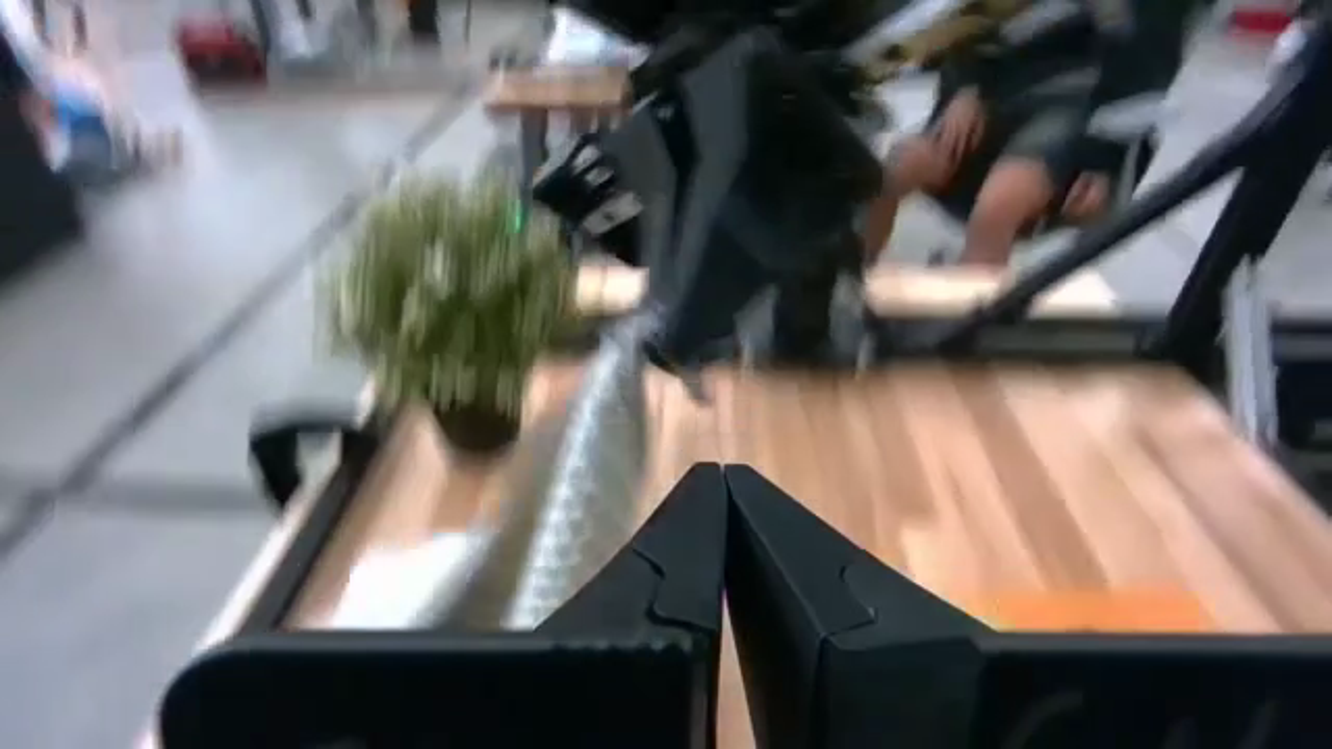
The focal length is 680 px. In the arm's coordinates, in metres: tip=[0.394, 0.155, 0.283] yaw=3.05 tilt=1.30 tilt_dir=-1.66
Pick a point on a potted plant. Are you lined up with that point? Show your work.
Potted plant: at (450, 292)
Going straight down, the gripper lands: below the image
Offset right in the image ≈ -0.151 m
Offset up in the image ≈ 0.300 m
Image right, in the arm's axes = (cos(yaw), sin(yaw)) = (cos(3.05), sin(3.05)) = (-0.996, 0.091)
Image up, in the arm's axes = (-sin(yaw), cos(yaw)) = (-0.091, -0.996)
Move = offset right × image right + offset up × image up = -0.151 × (-0.996, 0.091) + 0.300 × (-0.091, -0.996) = (0.123, -0.313) m
Target = tip + move = (0.394, 0.155) + (0.123, -0.313) = (0.517, -0.158) m
Distance to move = √(0.123² + (-0.313)²) = 0.336 m
Lined up (within 0.02 m)? 0.336 ≥ 0.02, so no
